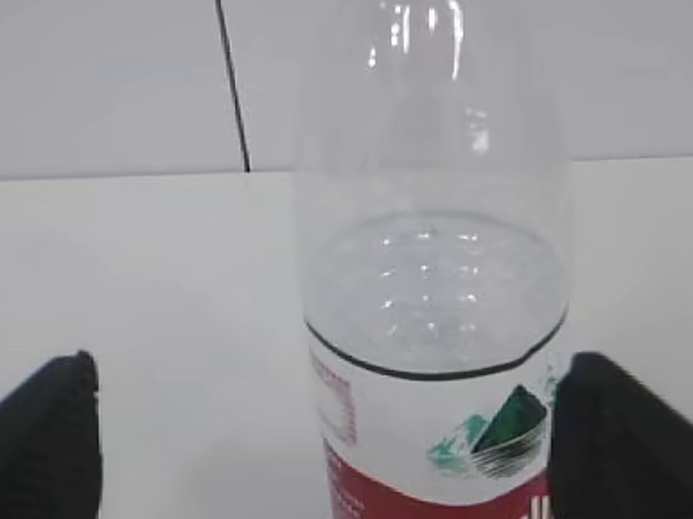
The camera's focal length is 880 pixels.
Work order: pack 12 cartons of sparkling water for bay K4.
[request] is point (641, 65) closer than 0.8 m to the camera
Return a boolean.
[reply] true
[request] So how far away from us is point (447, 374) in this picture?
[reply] approx. 0.193 m
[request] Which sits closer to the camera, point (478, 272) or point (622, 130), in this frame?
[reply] point (478, 272)
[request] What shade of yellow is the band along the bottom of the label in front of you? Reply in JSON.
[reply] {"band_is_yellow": false, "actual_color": "red"}
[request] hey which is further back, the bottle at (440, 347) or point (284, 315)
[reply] point (284, 315)
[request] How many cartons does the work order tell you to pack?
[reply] 12 cartons
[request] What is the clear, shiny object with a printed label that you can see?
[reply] It is a transparent plastic bottle.
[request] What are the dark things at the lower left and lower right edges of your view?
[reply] They look like the black fingers of your gripper.
